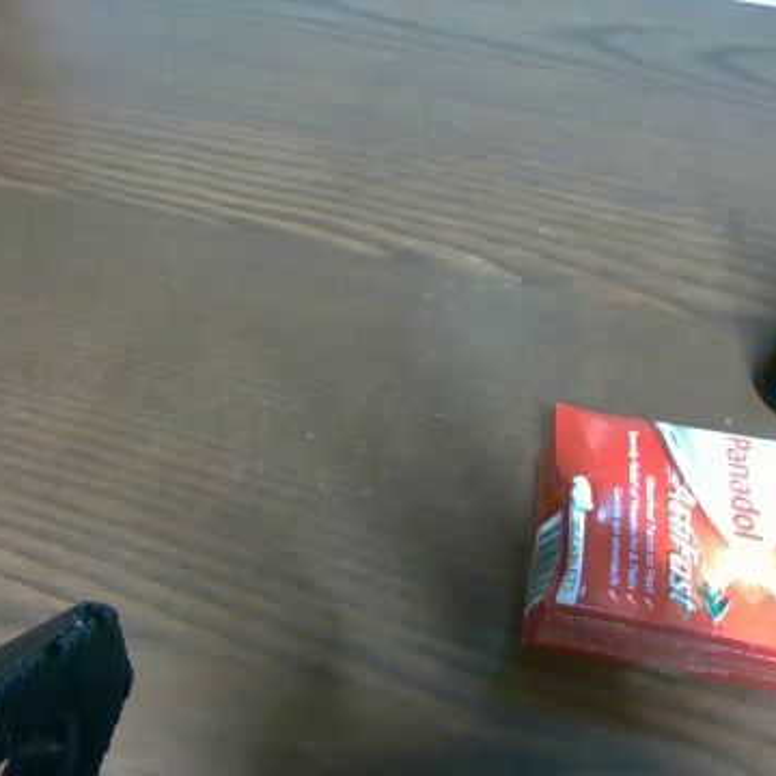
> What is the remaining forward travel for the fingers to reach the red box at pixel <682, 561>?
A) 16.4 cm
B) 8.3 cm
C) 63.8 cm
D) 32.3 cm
B
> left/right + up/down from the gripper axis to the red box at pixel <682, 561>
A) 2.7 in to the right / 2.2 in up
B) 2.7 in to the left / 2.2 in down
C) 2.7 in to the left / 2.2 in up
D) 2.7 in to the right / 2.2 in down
D
